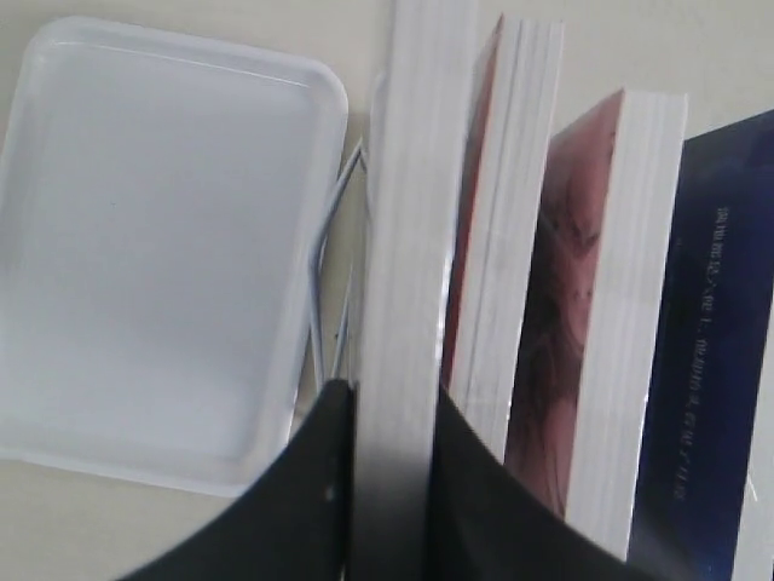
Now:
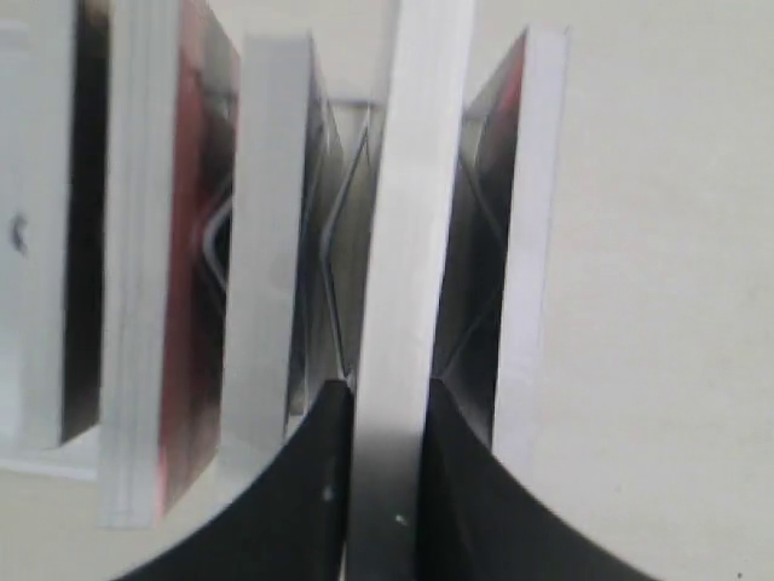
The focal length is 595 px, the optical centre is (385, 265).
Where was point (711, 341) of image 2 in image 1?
out of view
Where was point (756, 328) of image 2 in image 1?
out of view
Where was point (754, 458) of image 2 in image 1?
out of view
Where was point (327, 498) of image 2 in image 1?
on the gripper
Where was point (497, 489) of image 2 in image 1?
on the gripper
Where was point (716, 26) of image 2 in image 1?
out of view
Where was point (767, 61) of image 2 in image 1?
out of view
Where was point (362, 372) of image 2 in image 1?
moved
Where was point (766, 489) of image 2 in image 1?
out of view
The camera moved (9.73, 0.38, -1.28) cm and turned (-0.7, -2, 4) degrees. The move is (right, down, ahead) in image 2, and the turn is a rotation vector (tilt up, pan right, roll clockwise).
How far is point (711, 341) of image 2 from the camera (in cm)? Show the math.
In image 1: out of view, so can't triangulate
Depth ~ 36.7 cm
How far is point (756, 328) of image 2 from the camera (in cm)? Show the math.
In image 1: out of view, so can't triangulate
Depth ~ 36.6 cm
